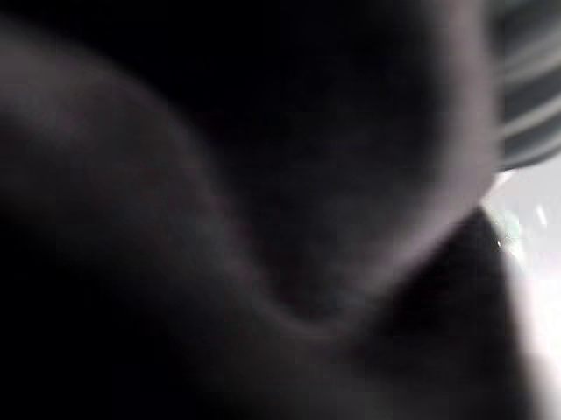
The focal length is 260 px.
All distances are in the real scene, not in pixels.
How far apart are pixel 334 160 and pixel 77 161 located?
5.8 centimetres

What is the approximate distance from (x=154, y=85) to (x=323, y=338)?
0.07m

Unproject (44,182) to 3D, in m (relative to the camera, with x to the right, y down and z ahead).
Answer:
(-0.043, -0.006, 0.047)

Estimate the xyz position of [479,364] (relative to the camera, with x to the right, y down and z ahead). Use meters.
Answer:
(0.047, 0.036, 0.066)

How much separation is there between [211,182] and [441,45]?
0.235ft

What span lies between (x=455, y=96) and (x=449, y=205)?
34 mm

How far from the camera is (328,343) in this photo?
61 millimetres

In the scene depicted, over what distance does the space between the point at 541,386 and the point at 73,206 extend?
18.1 cm

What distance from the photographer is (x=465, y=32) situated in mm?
68

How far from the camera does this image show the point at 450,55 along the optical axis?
0.07 m

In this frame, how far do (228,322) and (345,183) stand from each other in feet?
0.15

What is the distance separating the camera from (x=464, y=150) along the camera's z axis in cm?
7.1

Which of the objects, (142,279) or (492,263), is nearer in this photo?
(142,279)

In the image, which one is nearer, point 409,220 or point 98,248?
point 98,248

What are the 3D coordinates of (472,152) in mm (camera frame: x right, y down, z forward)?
(53, -19, 76)

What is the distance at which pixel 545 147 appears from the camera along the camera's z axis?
0.14 m

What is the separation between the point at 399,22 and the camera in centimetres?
5.7

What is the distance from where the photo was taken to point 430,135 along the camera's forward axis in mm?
80

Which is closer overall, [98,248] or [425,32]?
[98,248]

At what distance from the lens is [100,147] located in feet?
0.17

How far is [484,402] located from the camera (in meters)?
0.06
